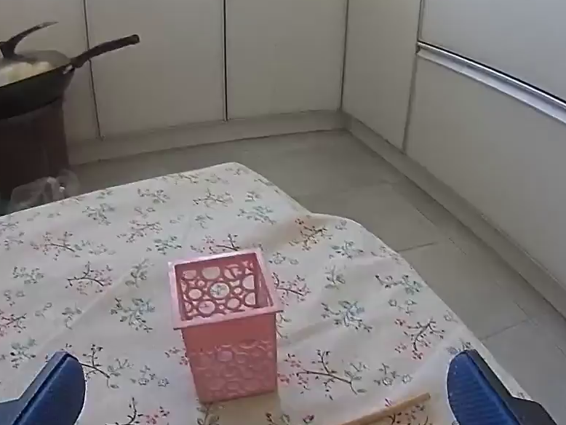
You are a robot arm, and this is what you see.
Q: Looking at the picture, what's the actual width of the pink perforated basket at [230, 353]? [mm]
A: about 67 mm
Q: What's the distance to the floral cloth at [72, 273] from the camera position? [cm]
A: about 48.3 cm
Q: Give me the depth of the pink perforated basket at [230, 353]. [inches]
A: about 12.9 in
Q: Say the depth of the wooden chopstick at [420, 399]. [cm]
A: about 35.0 cm
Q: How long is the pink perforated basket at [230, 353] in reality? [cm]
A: about 12.1 cm
